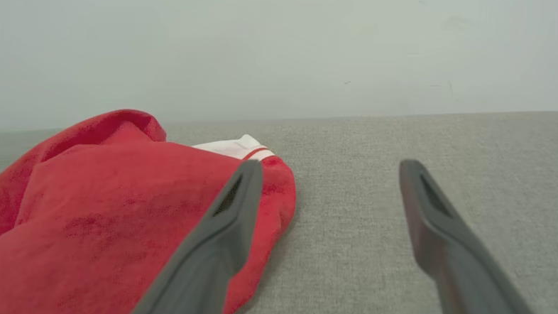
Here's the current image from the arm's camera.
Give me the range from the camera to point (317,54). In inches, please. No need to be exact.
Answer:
It's about 21 inches away.
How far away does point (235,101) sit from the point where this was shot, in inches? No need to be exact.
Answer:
Looks like 23 inches.
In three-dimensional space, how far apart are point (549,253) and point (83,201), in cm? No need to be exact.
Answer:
Best guess: 26 centimetres.
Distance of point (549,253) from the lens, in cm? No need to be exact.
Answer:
19 centimetres.
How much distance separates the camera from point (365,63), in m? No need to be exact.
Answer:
Close to 0.52 metres.
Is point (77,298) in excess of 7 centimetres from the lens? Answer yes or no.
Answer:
yes
